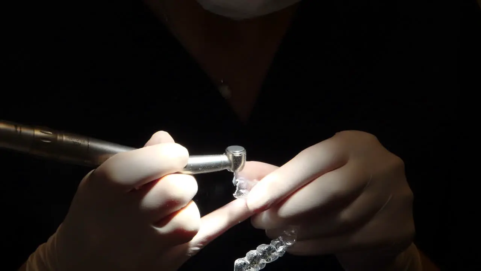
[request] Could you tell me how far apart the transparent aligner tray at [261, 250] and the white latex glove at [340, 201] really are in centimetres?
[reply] 5.4 cm
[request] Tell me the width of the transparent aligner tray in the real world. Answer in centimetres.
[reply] 5.2 cm
